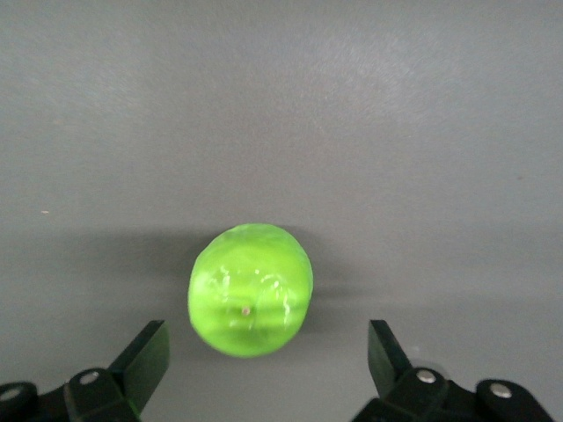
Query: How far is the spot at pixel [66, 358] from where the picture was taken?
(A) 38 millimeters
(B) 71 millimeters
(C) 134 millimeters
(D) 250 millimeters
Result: (D)
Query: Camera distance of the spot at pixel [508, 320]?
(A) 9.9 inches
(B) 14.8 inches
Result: (A)
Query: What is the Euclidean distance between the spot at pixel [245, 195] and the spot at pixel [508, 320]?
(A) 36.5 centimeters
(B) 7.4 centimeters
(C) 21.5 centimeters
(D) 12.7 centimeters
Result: (C)
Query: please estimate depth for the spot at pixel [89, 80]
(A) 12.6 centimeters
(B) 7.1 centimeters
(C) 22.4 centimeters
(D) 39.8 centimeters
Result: (C)
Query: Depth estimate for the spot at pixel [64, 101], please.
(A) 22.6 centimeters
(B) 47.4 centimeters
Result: (A)
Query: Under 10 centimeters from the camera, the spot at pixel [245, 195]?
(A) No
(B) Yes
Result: (A)
